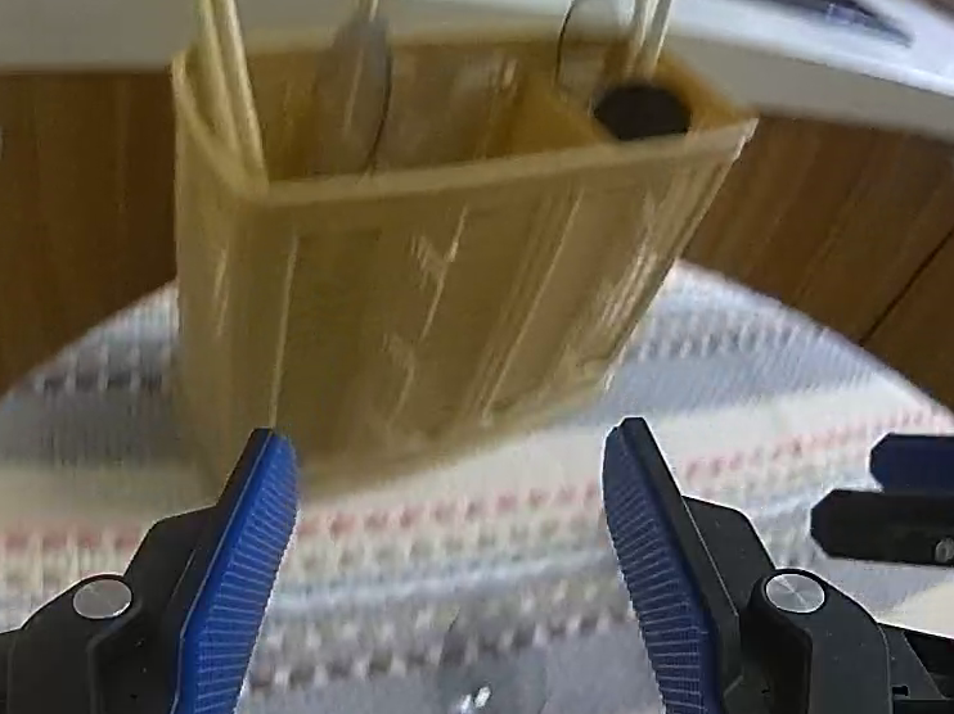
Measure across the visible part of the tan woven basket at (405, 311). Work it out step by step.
True size ~ 14.8 cm
Opposite edges: (461, 37), (470, 443)
Apparent size = sqrt((470 - 461)**2 + (443 - 37)**2) = 406 px
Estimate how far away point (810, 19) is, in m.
0.606
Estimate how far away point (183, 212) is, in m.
0.220
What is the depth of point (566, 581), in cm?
27.2
